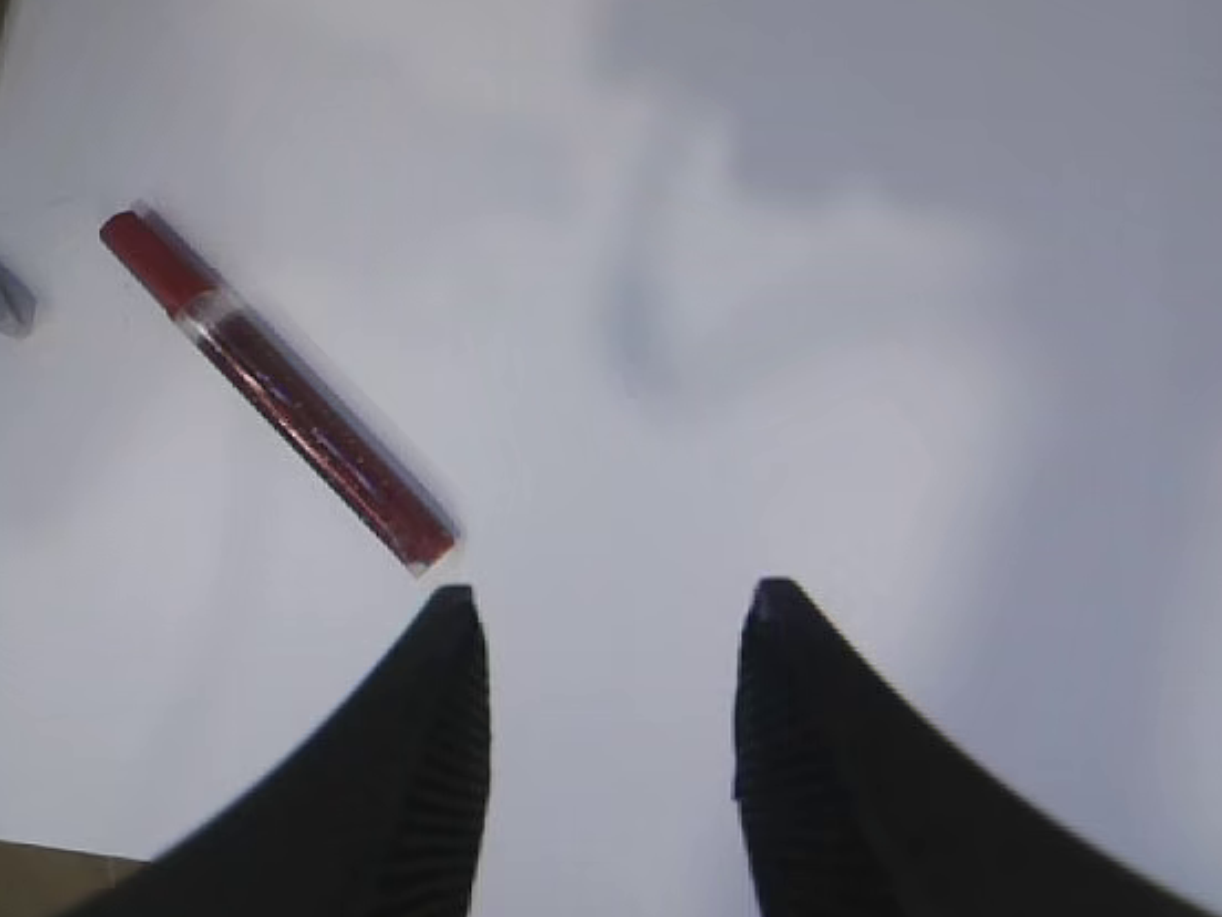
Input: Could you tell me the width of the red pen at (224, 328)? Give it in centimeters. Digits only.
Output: 1.6
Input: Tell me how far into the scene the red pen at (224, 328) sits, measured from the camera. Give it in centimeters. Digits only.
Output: 30.0
